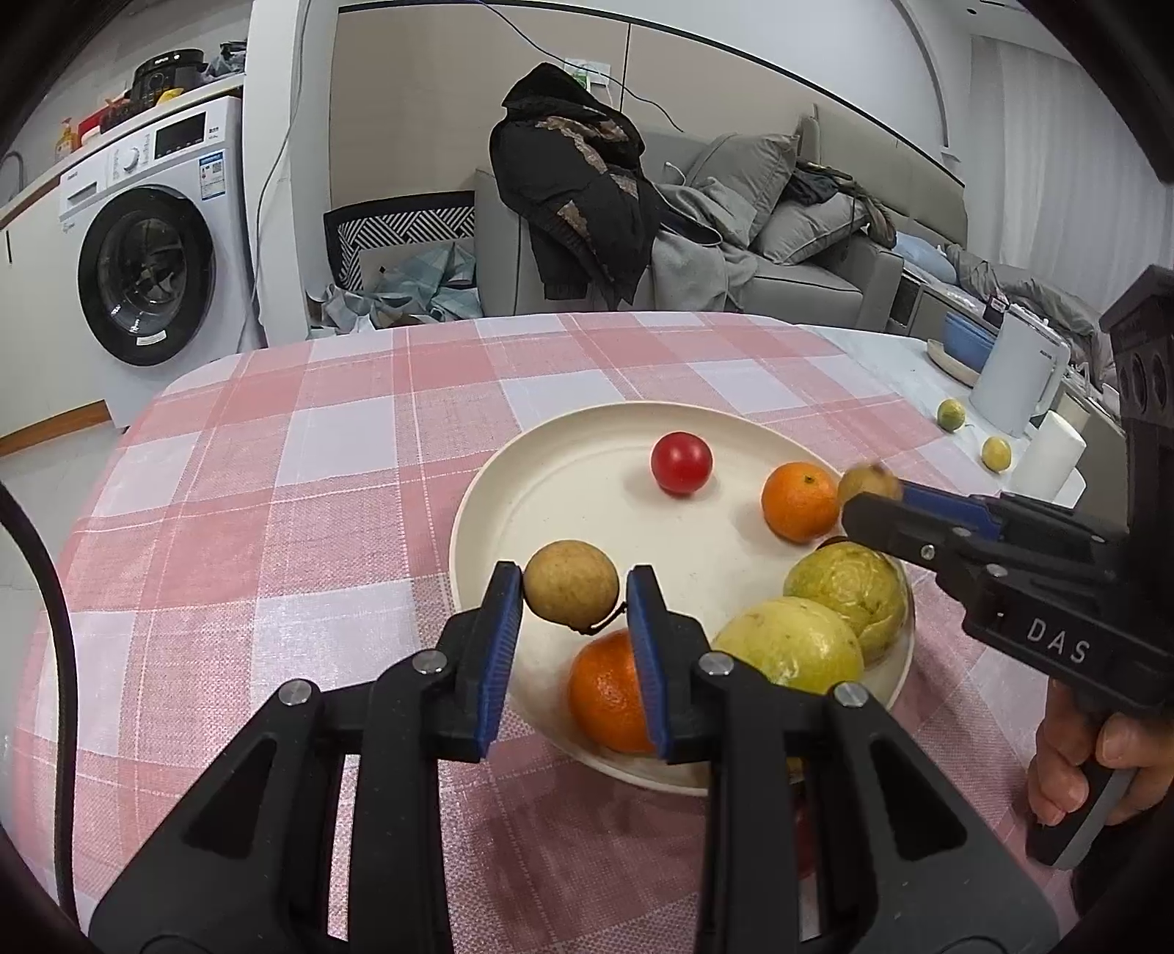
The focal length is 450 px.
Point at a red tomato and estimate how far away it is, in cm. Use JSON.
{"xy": [682, 459], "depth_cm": 20.8}
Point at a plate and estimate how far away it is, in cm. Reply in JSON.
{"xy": [572, 478], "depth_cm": 21.9}
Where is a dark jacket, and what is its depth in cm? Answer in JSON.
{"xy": [564, 153], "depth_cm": 74.1}
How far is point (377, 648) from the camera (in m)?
0.15
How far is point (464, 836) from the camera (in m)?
0.10
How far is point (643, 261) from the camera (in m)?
0.90
